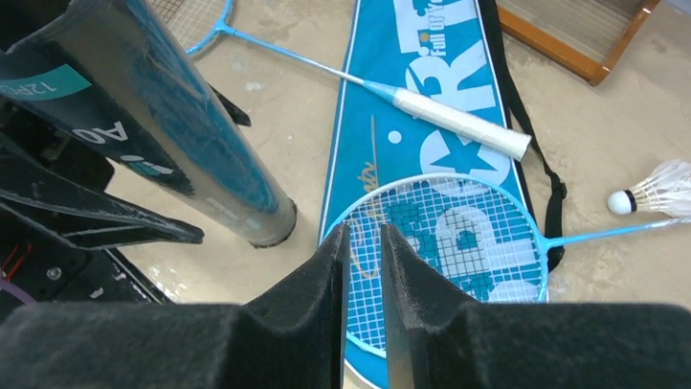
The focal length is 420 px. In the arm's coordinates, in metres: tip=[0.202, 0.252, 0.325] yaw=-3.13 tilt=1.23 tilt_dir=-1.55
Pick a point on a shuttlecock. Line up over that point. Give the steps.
Shuttlecock: pixel (667, 194)
Where the gripper would land: (373, 299)
Error right in the picture ≈ 0.313 m
Error up in the picture ≈ 0.105 m
Picture right, in the arm's axes = (cos(yaw), sin(yaw)) = (cos(-3.13), sin(-3.13)) = (-1.000, -0.012)
Picture up, in the arm's axes = (-sin(yaw), cos(yaw)) = (0.012, -1.000)
Move = error right * picture right + error up * picture up = 0.313 * (-1.000, -0.012) + 0.105 * (0.012, -1.000) = (-0.312, -0.109) m
New position = tip + move = (0.202, 0.252) + (-0.312, -0.109) = (-0.110, 0.143) m
Distance to move = sqrt((-0.312)^2 + (-0.109)^2) = 0.330 m
Lined up before moving (within 0.02 m)? 0.330 >= 0.02, so no
